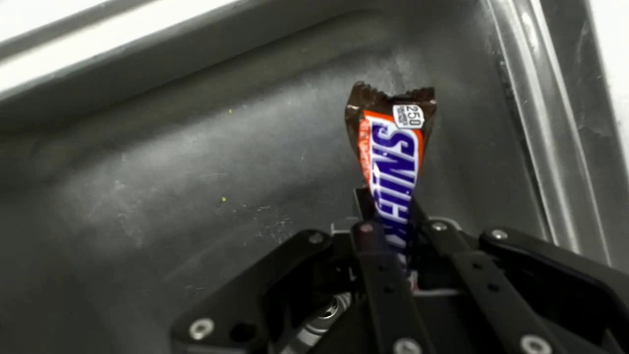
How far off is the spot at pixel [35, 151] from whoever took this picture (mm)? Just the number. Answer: 299
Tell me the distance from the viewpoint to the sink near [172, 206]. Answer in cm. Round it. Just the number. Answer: 33
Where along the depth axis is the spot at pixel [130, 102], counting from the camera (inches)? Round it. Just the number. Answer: 12
